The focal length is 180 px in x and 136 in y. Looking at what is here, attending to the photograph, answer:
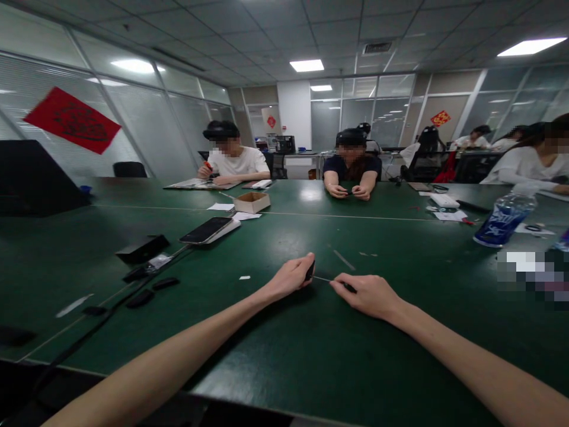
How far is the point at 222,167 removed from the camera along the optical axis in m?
1.543

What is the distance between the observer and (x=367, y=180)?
0.962 meters

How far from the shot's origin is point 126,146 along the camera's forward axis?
338.7cm

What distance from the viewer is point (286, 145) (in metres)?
3.143

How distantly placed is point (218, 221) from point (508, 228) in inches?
32.59

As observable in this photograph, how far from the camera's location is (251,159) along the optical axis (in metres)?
1.436

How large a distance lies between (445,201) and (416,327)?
2.406 feet

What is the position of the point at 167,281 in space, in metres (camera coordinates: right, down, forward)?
(-0.245, 0.194, 0.435)

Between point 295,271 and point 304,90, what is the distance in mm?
5456

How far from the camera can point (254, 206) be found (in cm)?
77.0

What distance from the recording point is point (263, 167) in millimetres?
1398

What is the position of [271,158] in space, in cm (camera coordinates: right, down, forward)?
(-9.7, -58.0, 150.0)

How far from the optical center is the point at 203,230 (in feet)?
1.960

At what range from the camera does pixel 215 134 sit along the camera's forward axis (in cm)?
129.8

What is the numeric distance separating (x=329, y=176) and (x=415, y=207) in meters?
0.521

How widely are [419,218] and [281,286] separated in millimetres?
614

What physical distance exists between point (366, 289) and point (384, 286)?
0.038m

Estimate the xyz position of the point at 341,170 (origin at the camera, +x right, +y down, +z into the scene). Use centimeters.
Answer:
(39.5, -39.4, 121.9)
